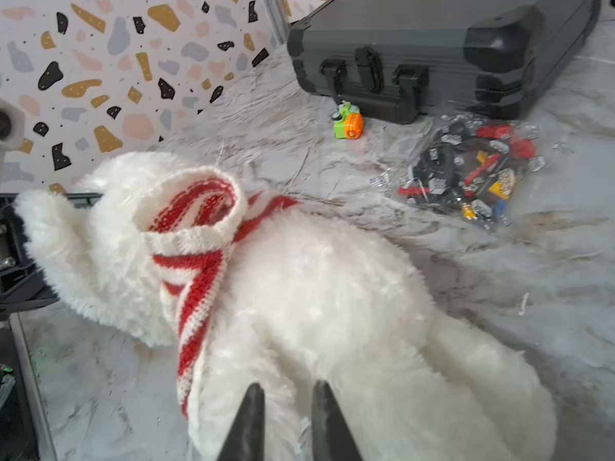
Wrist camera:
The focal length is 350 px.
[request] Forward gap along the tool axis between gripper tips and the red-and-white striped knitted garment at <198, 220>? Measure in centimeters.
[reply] Approximately 8.0 cm.
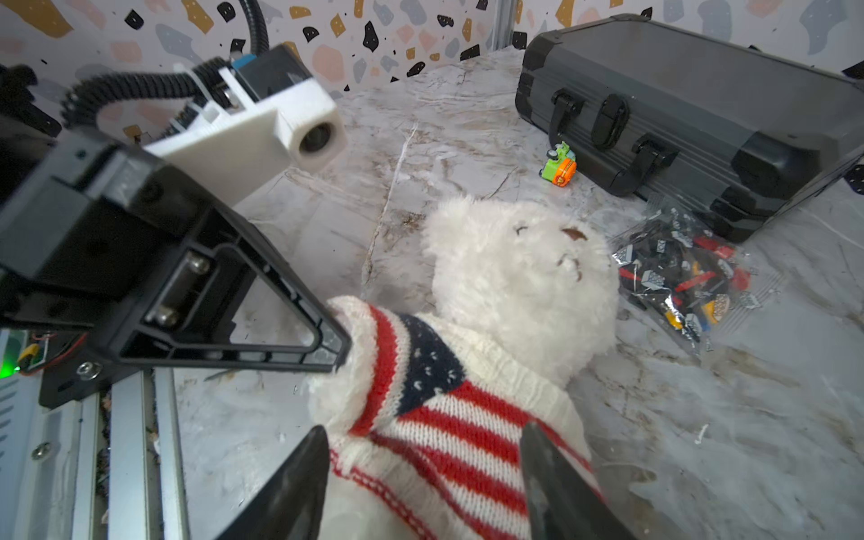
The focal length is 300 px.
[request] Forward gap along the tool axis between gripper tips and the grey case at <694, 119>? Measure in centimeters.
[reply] Approximately 24.5 cm.
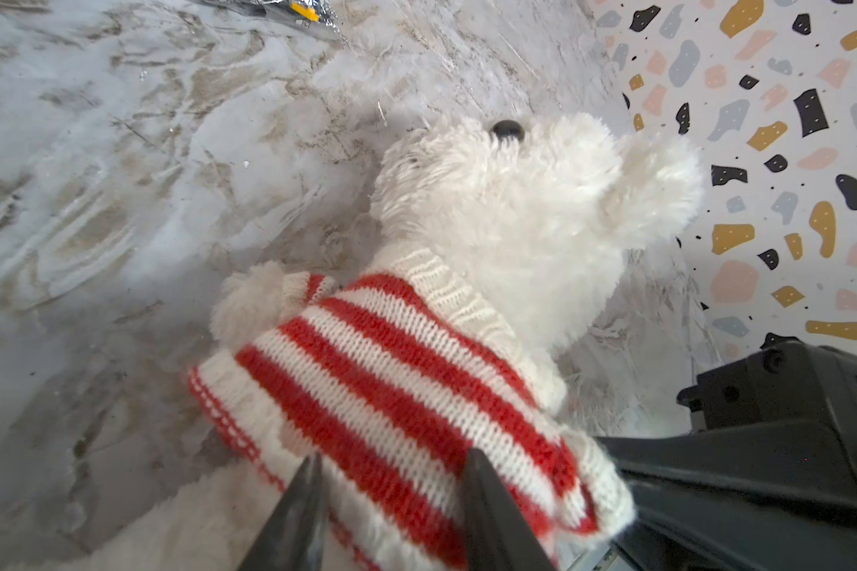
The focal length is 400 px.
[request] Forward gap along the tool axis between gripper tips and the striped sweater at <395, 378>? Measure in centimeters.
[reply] Approximately 2.2 cm.
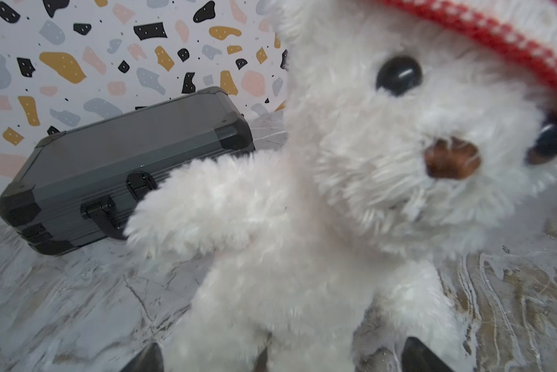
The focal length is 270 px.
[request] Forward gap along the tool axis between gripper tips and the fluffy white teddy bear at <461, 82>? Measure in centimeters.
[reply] Approximately 2.1 cm.
